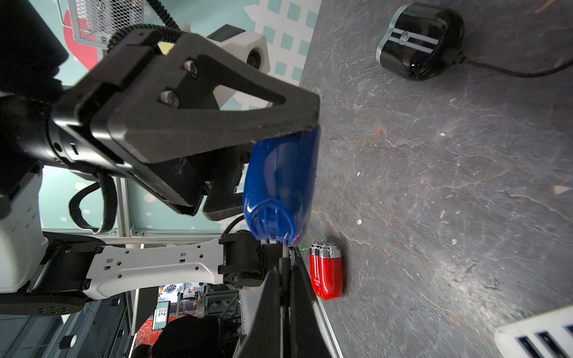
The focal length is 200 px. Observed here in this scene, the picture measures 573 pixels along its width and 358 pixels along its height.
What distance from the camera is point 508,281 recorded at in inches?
5.31

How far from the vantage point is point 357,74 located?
300 millimetres

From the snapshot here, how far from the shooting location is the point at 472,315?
0.150 metres

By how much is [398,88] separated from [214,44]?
8.39 inches

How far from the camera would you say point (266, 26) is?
0.493 metres

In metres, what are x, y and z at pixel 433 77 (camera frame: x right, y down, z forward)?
(0.148, -0.087, 0.194)

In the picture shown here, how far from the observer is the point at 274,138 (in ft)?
0.299

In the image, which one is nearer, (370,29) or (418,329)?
(418,329)

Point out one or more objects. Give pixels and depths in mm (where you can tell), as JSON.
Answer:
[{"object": "thin charging plug", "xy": [285, 246]}, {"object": "raised blue electric shaver", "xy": [278, 180], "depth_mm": 83}]

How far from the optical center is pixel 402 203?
0.212 m

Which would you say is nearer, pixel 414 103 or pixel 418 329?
pixel 418 329

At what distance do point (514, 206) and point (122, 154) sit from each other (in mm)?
234

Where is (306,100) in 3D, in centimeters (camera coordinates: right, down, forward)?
(1.1, -3.1, 9.2)

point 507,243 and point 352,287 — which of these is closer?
point 507,243

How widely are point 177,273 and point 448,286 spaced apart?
356 mm

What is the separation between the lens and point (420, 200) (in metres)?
0.195

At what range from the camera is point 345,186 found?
0.301 meters

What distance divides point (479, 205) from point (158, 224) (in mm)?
794
